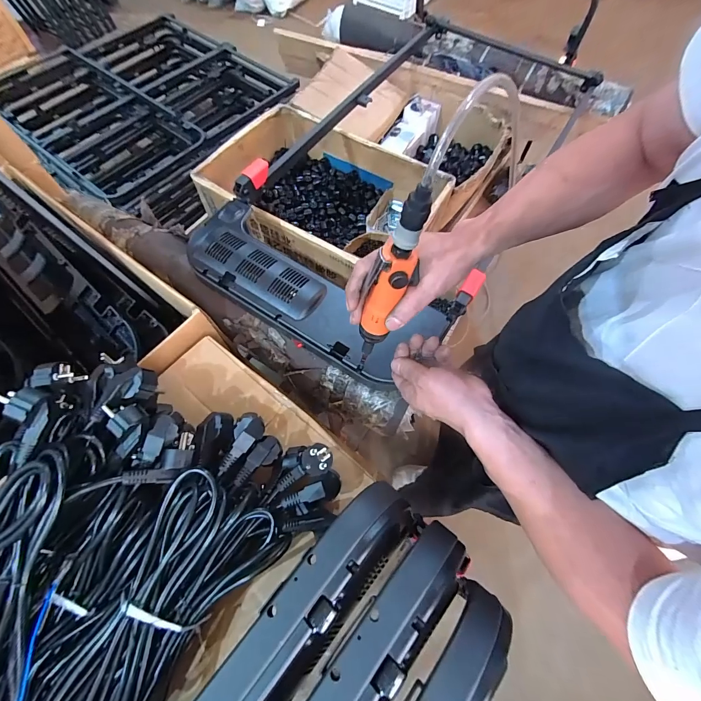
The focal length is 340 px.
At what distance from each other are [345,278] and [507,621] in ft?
1.978

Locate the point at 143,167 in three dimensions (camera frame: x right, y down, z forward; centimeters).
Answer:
(-100.0, -88.4, 164.7)

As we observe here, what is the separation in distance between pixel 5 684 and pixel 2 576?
99 mm

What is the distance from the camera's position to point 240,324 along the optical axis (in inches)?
23.96

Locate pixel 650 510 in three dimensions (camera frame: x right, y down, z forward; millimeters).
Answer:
(225, 120, 257)

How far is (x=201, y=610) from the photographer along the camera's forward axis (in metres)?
0.344

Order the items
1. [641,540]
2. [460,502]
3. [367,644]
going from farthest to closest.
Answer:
[460,502] → [641,540] → [367,644]

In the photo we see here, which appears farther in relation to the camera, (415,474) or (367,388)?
(415,474)

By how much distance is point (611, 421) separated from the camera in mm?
266

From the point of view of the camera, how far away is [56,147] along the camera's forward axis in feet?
4.842

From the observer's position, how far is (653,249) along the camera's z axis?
0.277 meters

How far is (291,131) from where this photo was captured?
3.009ft

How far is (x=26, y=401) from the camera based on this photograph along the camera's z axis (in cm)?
32.5

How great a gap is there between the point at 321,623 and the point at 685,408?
0.316 meters

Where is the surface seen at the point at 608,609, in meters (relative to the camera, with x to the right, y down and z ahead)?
(0.229, 0.230, 0.304)

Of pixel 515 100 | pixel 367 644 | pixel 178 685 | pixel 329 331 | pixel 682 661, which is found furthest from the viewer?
pixel 515 100

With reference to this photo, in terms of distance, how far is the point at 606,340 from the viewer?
0.287 m

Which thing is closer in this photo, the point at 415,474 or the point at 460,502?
the point at 460,502

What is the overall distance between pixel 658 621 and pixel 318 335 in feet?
1.498

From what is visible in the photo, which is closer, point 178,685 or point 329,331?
point 178,685

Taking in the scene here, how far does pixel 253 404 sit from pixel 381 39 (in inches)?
45.90

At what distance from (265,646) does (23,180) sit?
872 mm

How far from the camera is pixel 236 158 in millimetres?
847
